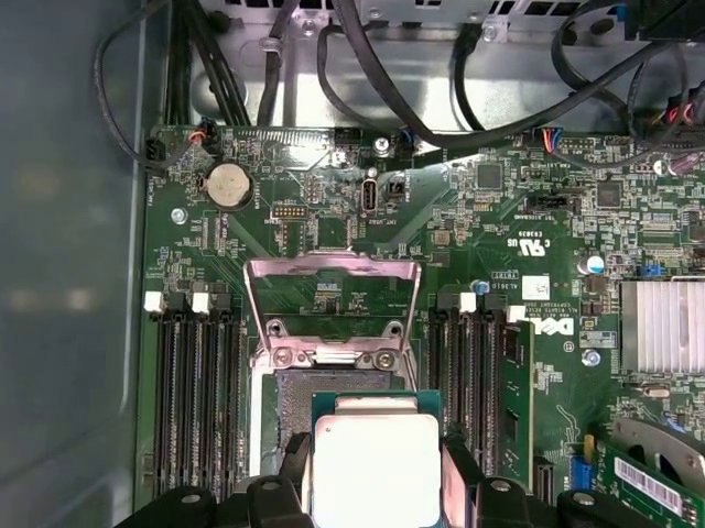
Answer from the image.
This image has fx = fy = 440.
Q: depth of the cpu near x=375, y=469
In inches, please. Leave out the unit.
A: 5.8
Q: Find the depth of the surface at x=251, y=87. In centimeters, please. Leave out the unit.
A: 22.6
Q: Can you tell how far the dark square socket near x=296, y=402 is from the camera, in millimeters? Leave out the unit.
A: 199
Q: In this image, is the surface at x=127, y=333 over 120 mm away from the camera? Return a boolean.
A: true
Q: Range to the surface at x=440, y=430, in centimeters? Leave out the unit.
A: 14.9
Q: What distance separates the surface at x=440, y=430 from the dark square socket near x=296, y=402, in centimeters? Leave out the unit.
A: 7.5
